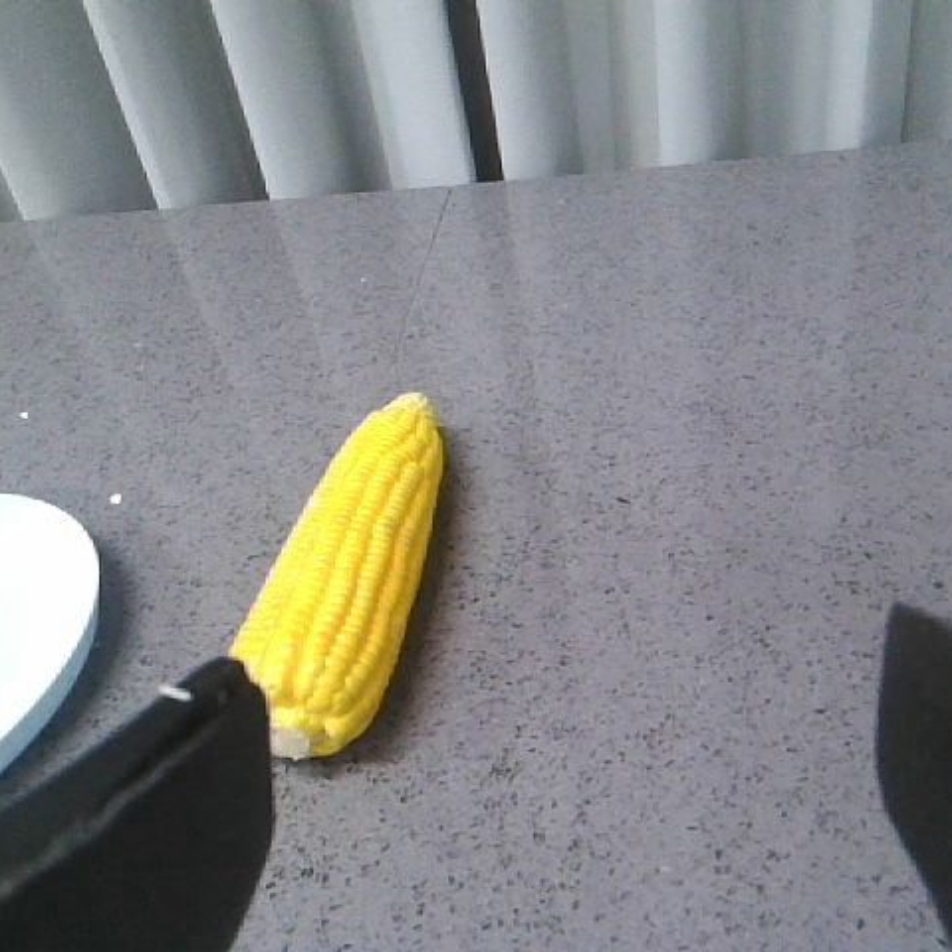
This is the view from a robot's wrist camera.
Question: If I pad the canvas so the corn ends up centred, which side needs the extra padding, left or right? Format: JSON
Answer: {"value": "left"}

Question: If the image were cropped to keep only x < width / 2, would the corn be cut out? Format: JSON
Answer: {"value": "no"}

